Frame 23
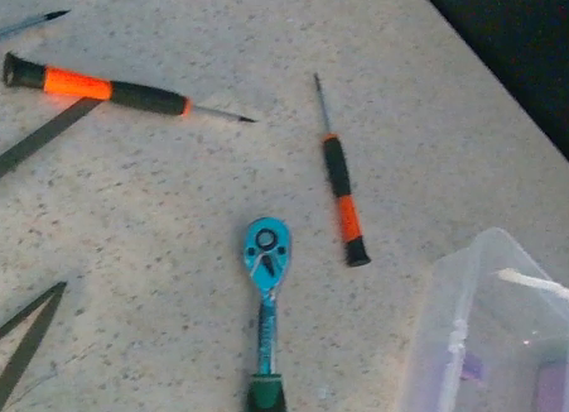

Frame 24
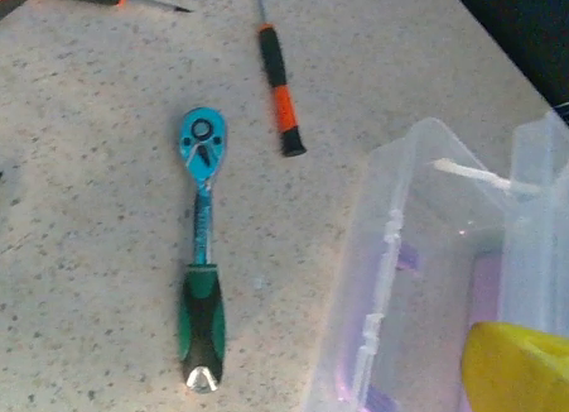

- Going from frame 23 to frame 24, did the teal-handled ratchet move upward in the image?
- yes
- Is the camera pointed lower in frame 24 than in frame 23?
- yes
